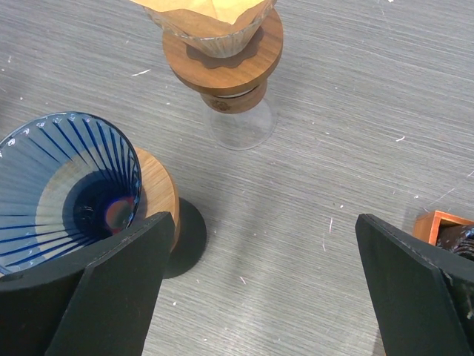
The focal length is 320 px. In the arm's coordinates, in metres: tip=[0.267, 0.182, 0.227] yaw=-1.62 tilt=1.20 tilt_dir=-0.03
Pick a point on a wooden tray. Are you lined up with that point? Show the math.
Wooden tray: pixel (437, 220)
Going straight down, the gripper lands at: (273, 261)
Offset right in the image ~ 0.162 m
Offset up in the image ~ 0.034 m
Image right, in the arm's axes = (cos(yaw), sin(yaw)) = (cos(-1.62), sin(-1.62)) = (-0.049, -0.999)
Image up, in the arm's axes = (-sin(yaw), cos(yaw)) = (0.999, -0.049)
Move = offset right * image right + offset up * image up = 0.162 * (-0.049, -0.999) + 0.034 * (0.999, -0.049) = (0.026, -0.164) m
Goal = tip + move = (0.267, 0.182) + (0.026, -0.164) = (0.293, 0.018) m
Distance to move = sqrt(0.026**2 + (-0.164)**2) = 0.166 m
Lined up (within 0.02 m)? 0.166 >= 0.02, so no
